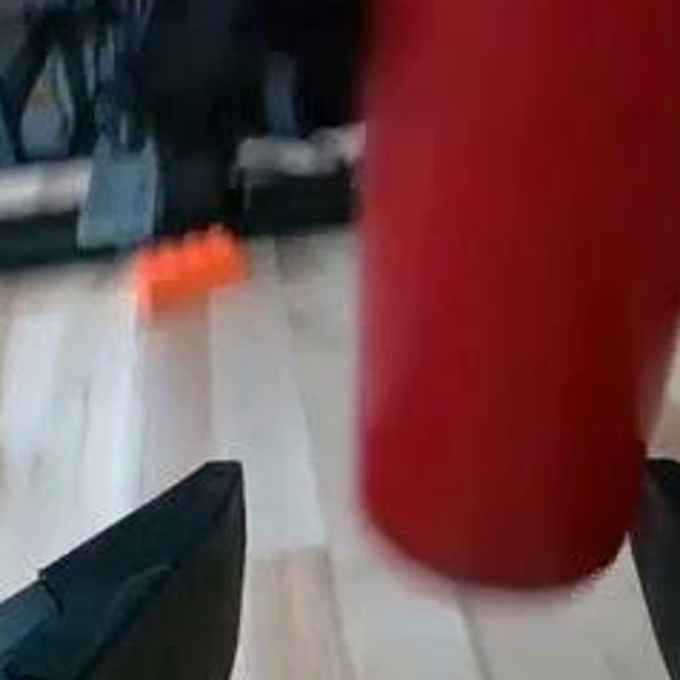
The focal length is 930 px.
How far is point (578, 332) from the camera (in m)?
0.083
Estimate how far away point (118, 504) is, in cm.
41.2
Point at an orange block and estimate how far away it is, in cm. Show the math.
Pixel: (192, 264)
Endpoints: (135, 286), (240, 249)
Size in pixels = sqrt((240 - 135)^2 + (286 - 249)^2) = 111 px
Actual size ≈ 6.9 cm
Distance from the camera = focal length * actual size / size in pixels = 930 * 6.9 / 111 = 57.8 cm
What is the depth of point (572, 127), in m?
0.073
